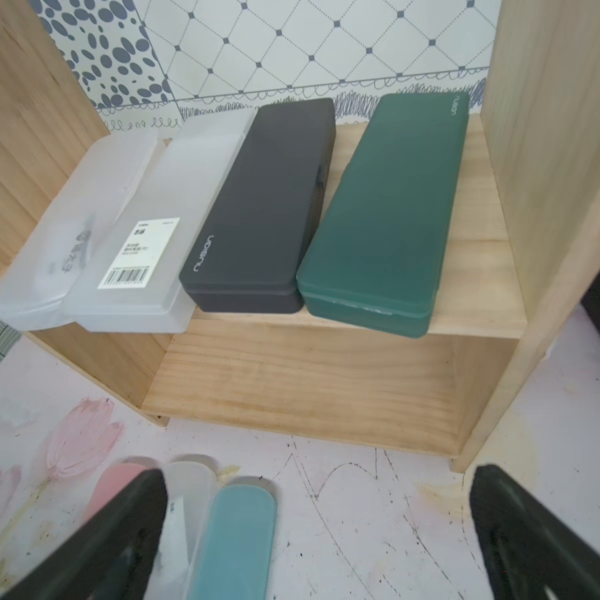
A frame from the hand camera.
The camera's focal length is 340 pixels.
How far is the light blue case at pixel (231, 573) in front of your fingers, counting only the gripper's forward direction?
12.4 cm forward.
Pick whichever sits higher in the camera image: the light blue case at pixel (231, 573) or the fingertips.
In the camera image, the fingertips appear higher than the light blue case at pixel (231, 573).
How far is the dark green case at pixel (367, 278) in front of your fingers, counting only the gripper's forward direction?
9.1 cm forward.
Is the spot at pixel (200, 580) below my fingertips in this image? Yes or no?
Yes.
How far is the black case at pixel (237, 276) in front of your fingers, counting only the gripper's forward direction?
10.3 cm forward.
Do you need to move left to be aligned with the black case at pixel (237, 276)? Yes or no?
Yes.
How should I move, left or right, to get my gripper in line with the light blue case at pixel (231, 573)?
Left, that's it.
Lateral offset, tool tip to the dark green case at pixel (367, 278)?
Probably 2.5 cm right.
